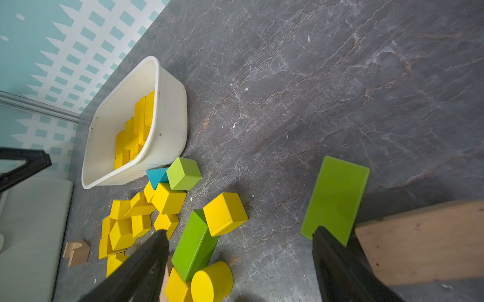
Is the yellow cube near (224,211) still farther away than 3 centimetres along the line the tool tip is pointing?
Yes
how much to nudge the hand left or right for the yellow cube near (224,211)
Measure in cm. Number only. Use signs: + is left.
+1.4
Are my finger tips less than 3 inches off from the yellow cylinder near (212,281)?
No
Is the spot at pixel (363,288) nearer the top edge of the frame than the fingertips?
No
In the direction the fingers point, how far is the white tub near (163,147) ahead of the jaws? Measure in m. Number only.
0.139
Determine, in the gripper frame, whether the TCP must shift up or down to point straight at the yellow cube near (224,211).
down
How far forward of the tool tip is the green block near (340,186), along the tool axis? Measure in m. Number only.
0.032
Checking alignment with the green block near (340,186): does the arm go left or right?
right
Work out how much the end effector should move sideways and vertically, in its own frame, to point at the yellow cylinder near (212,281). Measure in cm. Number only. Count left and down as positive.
+2.4, +8.9
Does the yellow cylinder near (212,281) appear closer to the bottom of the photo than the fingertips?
Yes
